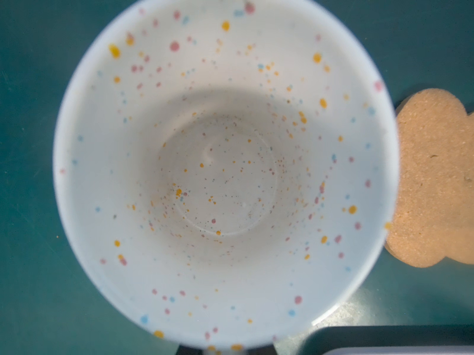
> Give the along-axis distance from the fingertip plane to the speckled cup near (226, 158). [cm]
7 cm.
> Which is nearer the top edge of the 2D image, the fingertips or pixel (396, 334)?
The fingertips are closer to the top edge than pixel (396, 334).
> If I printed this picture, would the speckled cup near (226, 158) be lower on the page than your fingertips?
No.
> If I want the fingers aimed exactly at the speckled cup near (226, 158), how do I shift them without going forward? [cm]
The move is 0 cm right and 5 cm up.
